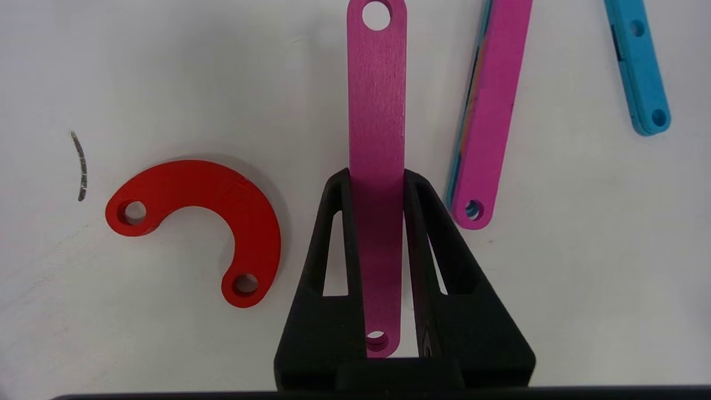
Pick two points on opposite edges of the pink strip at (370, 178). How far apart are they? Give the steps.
True size ≈ 1.7 cm
Edge pixels: (350, 178), (402, 178)
Size in pixels = 402 - 350 = 52 px
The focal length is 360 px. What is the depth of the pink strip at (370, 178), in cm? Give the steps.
Distance from the camera = focal length × true size / size in pixels = 360 × 1.7 / 52 = 11.8 cm
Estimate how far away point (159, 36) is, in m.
0.147
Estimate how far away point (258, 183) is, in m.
0.152
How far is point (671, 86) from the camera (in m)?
0.207
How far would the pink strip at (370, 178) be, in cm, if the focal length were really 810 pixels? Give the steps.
Distance from the camera = focal length × true size / size in pixels = 810 × 1.7 / 52 = 26.5 cm
